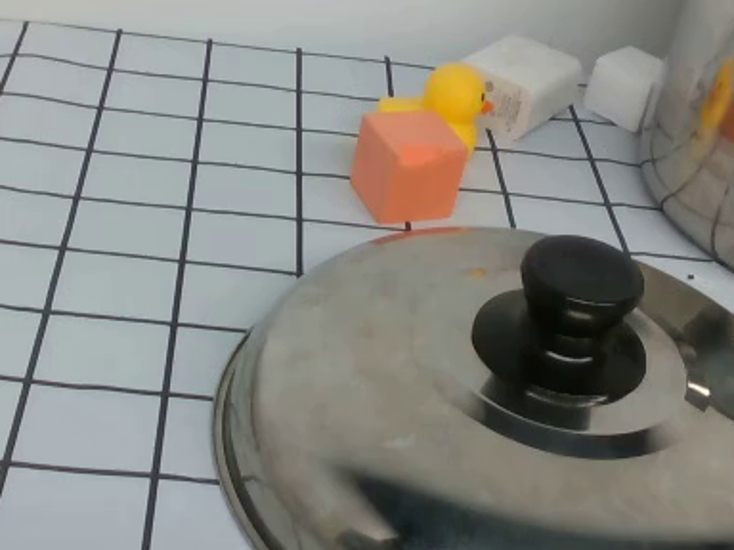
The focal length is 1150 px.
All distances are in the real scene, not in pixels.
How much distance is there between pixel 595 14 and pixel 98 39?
0.297 meters

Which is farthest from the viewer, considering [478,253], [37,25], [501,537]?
[37,25]

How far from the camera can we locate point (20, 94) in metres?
0.609

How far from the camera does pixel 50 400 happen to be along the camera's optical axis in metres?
0.418

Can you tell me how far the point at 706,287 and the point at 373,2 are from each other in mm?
270

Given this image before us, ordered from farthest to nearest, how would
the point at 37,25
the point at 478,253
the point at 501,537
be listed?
the point at 37,25
the point at 478,253
the point at 501,537

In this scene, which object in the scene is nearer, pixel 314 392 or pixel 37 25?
pixel 314 392

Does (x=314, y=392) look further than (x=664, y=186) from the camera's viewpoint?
No

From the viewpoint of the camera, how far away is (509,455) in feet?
1.179

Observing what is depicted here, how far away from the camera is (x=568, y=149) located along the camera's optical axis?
2.144ft

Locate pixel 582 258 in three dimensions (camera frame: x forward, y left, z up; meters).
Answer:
(0.393, -0.071, 0.005)

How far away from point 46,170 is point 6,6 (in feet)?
0.598

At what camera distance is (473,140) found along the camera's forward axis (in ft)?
2.040

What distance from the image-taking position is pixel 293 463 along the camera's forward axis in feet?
1.200

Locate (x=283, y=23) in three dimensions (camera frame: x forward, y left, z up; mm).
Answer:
(704, 50, 151)

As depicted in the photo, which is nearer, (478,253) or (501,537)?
(501,537)

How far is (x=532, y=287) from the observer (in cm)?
38.3

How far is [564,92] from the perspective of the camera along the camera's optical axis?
673mm

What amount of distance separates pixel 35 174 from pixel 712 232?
0.327 m

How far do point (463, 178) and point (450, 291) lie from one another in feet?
0.619

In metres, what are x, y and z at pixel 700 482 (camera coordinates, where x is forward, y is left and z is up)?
(0.366, -0.103, -0.065)

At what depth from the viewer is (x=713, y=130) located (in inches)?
22.17

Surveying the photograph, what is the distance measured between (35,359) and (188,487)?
0.089 meters
